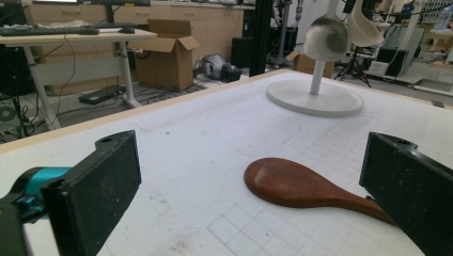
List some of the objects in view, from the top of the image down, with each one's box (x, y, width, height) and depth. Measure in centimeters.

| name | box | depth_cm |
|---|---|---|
| white ladle | [347, 0, 37, 47] | 39.0 |
| metal ladle | [303, 0, 44, 95] | 41.5 |
| cardboard box | [128, 19, 72, 73] | 225.1 |
| black keyboard | [90, 22, 47, 7] | 159.5 |
| black keyboard | [0, 27, 98, 9] | 132.5 |
| white desk | [0, 30, 155, 100] | 166.3 |
| black tripod | [334, 46, 37, 41] | 324.1 |
| cardboard box | [286, 51, 48, 28] | 266.2 |
| white utensil stand | [266, 61, 98, 56] | 48.5 |
| white desk | [0, 70, 453, 186] | 31.8 |
| brown wooden spoon | [245, 158, 150, 67] | 24.9 |

